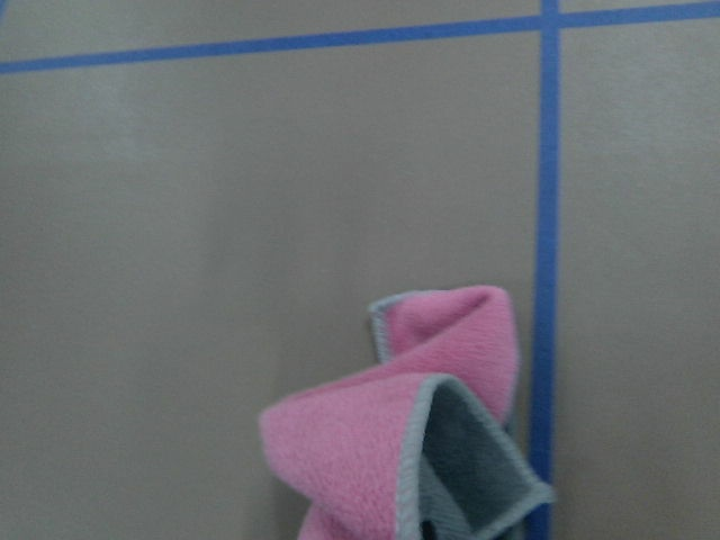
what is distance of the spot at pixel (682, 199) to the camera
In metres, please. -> 0.247
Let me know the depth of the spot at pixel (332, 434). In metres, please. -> 0.190
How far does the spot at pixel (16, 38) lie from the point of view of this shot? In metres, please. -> 0.357
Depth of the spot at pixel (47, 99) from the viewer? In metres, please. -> 0.336
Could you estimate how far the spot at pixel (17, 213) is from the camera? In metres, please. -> 0.315
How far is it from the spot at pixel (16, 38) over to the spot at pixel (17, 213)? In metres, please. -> 0.136
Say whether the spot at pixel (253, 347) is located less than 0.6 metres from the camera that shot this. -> yes
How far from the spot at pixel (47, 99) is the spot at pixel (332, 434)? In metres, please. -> 0.296
